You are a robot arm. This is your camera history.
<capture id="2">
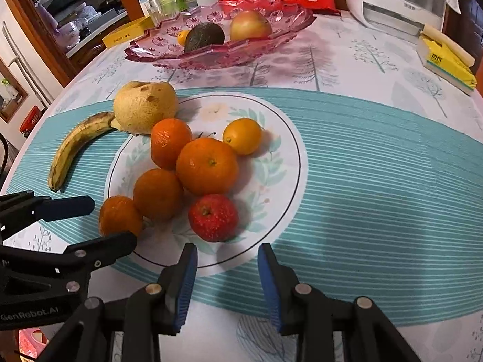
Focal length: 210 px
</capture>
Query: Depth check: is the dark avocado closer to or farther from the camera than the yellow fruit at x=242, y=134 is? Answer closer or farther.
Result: Farther.
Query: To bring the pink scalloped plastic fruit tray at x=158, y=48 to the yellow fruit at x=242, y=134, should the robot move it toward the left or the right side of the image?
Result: Right.
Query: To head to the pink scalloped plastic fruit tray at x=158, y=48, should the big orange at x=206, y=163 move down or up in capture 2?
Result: Up.
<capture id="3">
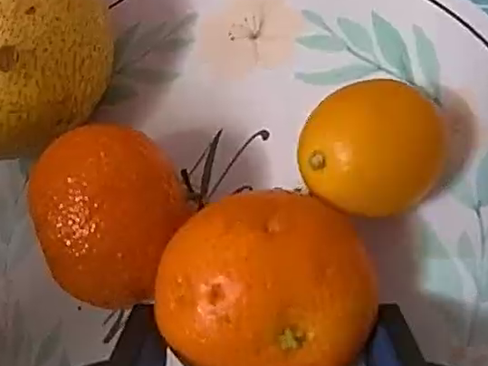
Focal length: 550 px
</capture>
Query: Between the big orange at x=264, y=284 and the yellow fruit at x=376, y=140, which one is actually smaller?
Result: The yellow fruit.
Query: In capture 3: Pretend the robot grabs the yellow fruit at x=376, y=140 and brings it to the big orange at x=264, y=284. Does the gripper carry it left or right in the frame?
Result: Left.
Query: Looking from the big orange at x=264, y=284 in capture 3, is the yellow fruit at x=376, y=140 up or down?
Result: Up.
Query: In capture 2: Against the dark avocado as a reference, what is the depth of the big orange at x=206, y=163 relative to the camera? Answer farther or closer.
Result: Closer.
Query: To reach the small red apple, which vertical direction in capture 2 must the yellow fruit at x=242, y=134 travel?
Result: Down.
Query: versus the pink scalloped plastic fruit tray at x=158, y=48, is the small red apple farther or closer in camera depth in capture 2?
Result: Closer.
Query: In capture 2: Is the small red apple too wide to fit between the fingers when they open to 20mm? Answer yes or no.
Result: Yes.
